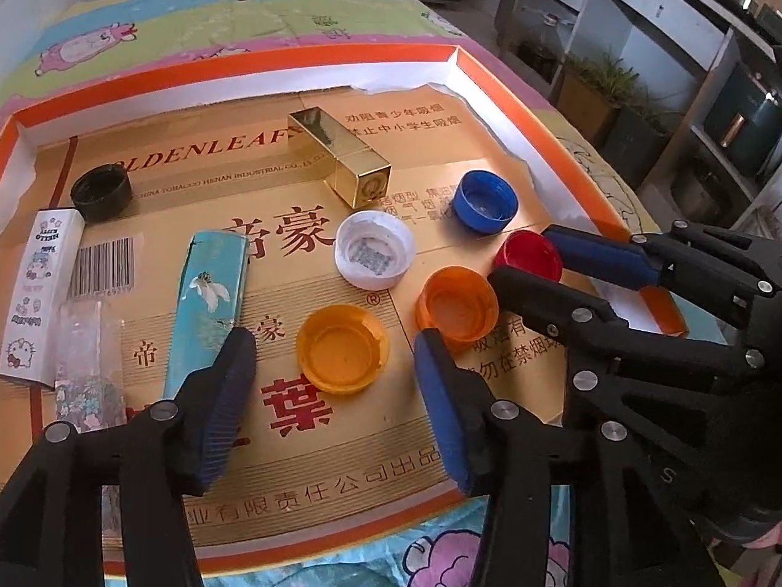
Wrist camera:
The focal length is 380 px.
Would choosing the black cap at column 100, row 192 be an error if the request was for whichever of the black cap at column 100, row 192 and the yellow-orange cap at column 343, row 349 is further right in the image?
yes

A curtain is lowered over the photo from its top edge. Which of the black cap at column 100, row 192 or the yellow-orange cap at column 343, row 349 gets covered first?
the black cap

